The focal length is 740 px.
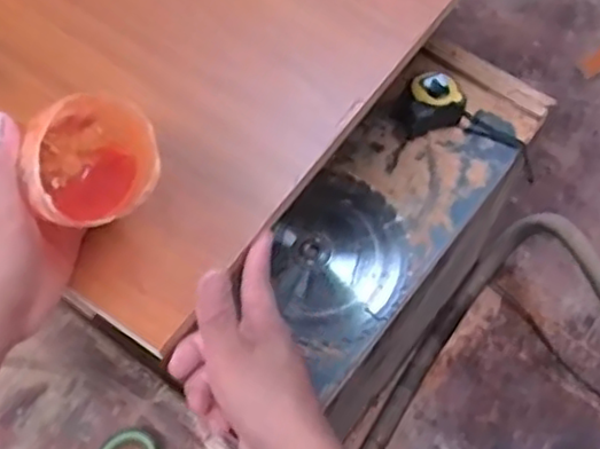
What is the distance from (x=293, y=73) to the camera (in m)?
0.589

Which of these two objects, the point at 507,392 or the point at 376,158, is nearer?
the point at 376,158

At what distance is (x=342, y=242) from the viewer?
0.913 metres

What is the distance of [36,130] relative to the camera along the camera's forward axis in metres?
0.427

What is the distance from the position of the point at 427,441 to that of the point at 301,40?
95.7cm

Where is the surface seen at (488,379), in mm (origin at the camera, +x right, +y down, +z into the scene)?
(361, 299, 1407)

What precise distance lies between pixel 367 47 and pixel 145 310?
0.910 feet

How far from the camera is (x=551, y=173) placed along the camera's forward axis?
5.301ft

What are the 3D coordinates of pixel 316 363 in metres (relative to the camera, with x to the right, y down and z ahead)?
(0.018, 0.160, 0.846)

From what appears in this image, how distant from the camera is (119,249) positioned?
1.659 ft

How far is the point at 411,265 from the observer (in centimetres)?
89.7

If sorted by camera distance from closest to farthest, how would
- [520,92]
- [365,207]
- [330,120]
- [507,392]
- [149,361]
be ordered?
[149,361]
[330,120]
[365,207]
[520,92]
[507,392]

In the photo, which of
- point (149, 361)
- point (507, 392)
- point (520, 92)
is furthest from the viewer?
point (507, 392)

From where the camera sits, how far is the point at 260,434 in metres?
0.414

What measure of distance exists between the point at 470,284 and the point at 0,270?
1135mm

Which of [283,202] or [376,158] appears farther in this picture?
[376,158]

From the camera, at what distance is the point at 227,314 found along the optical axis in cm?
42.9

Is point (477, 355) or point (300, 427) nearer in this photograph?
point (300, 427)

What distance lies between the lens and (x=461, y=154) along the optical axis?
38.44 inches

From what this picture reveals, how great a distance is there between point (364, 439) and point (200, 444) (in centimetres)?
87.5

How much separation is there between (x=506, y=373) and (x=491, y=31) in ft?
2.889

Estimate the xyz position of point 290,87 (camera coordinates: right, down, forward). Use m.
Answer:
(-0.007, -0.108, 0.581)

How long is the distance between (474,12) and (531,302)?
78.1 cm
